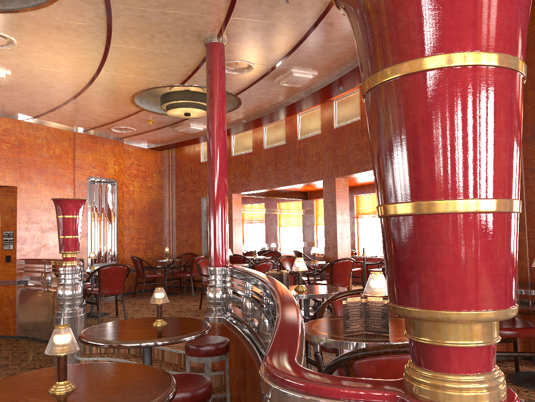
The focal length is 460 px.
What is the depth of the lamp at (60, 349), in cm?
185.0
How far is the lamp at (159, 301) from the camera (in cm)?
320.3
